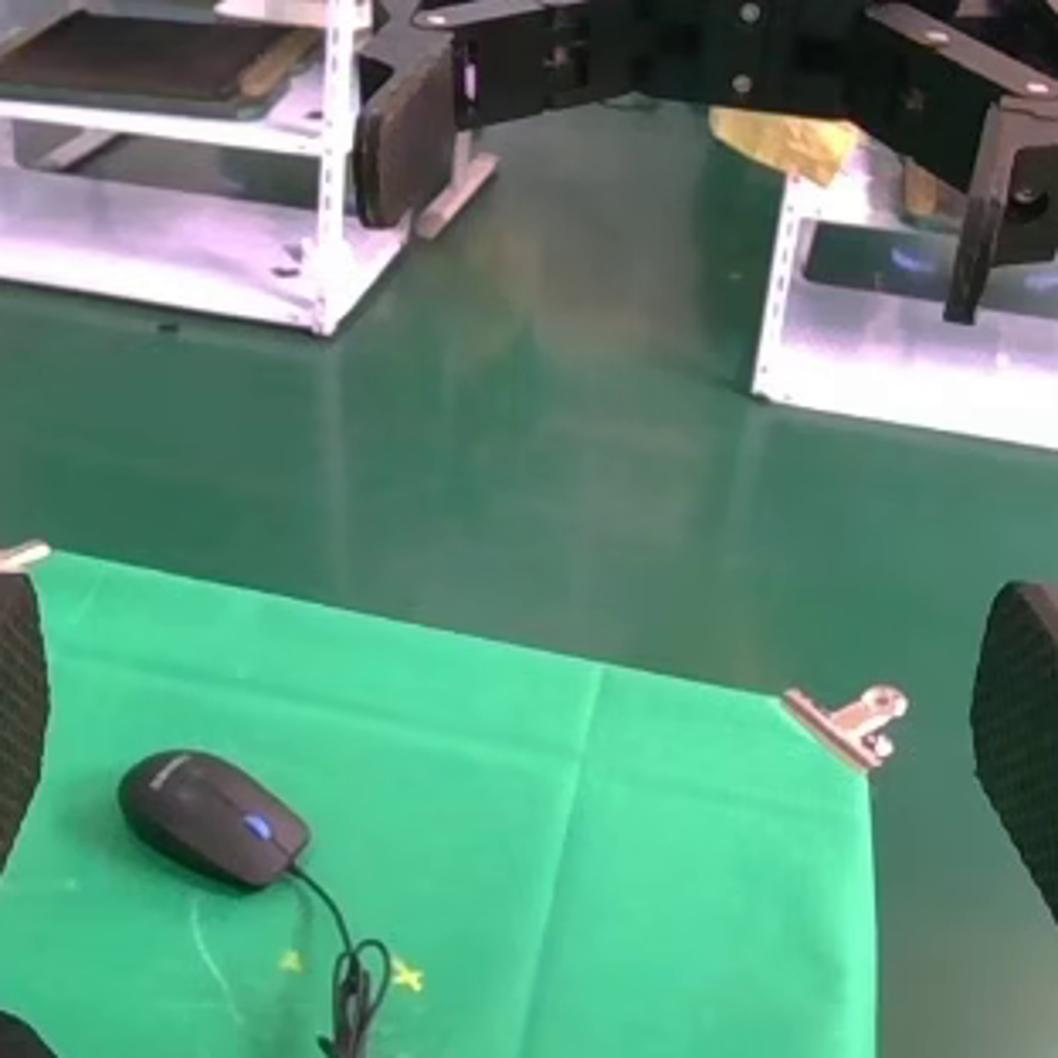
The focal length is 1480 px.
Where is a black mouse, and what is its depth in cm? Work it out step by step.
Position in the image: (215, 815)
Opposite edges: (132, 770), (296, 864)
Apparent size = sqrt((296 - 132)^2 + (864 - 770)^2) = 189 px
True size: about 10.0 cm
Distance from the camera = focal length * true size / apparent size = 1480 * 10.0 / 189 = 78.3 cm
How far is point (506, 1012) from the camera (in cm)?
69.0
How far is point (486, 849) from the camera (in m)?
0.777
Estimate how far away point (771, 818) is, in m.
0.805
